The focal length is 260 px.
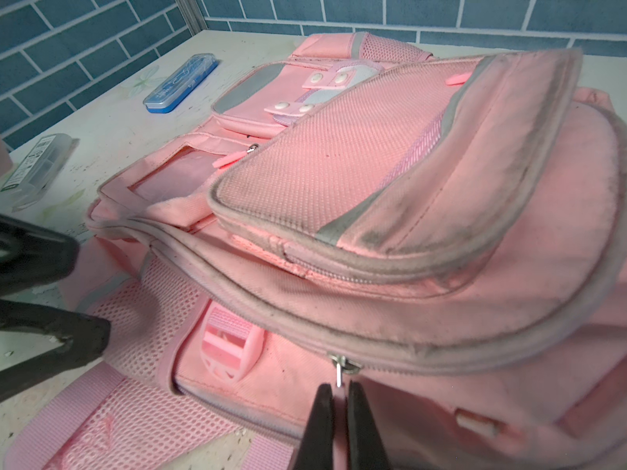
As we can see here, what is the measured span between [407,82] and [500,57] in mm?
57

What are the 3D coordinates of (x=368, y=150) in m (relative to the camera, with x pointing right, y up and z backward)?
(0.030, 0.042, -0.142)

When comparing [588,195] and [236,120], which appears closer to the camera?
[588,195]

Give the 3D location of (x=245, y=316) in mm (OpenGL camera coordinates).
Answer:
(-27, -32, -112)

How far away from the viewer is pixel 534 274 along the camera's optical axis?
0.292 feet

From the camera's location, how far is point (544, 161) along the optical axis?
0.097 meters

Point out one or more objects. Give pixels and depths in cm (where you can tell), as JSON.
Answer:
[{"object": "blue pencil case", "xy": [182, 83], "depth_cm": 48.2}, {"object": "clear labelled box", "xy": [36, 167]}]

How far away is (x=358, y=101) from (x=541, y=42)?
0.390 metres

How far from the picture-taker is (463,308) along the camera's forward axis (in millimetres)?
88

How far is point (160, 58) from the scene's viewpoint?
0.629m

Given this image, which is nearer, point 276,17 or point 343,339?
point 343,339

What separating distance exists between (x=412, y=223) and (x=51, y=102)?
74.4 centimetres

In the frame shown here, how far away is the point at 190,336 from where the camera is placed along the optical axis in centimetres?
14.7

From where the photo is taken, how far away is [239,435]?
0.157 meters

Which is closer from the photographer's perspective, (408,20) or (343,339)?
(343,339)

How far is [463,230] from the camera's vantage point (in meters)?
0.090

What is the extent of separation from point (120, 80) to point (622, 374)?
2.772 ft

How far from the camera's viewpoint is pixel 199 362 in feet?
0.455
